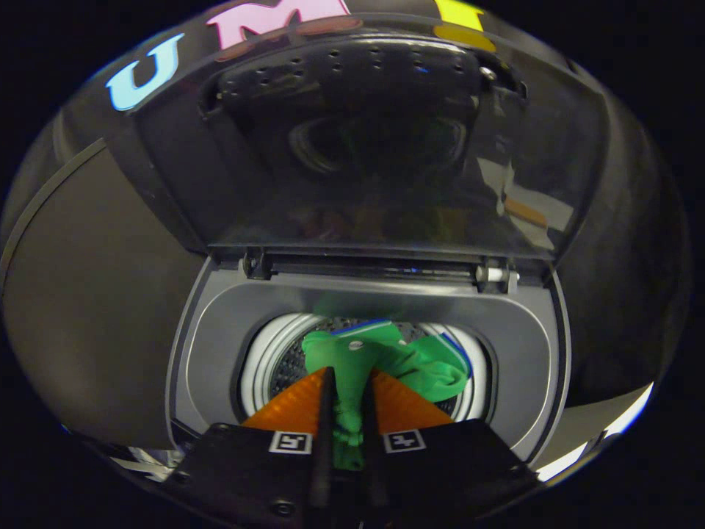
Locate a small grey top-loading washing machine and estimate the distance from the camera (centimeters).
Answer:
[218, 330], 20.7 centimeters

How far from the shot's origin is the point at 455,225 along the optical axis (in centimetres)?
16.0

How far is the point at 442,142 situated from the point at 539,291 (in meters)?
0.18

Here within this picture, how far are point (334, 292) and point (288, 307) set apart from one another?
0.213 feet

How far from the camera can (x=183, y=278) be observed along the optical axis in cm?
23.9

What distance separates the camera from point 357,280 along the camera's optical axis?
205 millimetres

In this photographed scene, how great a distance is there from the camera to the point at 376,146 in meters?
0.12

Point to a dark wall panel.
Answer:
(92, 294)

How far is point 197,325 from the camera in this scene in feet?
0.63

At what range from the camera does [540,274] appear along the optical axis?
0.18m

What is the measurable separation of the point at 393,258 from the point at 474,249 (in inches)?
2.75

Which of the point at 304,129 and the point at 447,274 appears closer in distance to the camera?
the point at 304,129

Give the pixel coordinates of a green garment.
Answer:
(386, 359)

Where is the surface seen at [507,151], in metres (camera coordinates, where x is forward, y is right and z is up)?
(0.104, 0.091, 0.077)

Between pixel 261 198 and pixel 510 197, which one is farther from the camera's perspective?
pixel 261 198

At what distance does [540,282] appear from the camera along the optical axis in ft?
0.60

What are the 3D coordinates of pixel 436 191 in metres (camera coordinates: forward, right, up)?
(0.141, 0.054, 0.054)

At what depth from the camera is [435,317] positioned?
0.21 m

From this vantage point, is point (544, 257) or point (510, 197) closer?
point (510, 197)

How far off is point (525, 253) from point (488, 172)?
94mm

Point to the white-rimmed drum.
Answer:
(266,359)
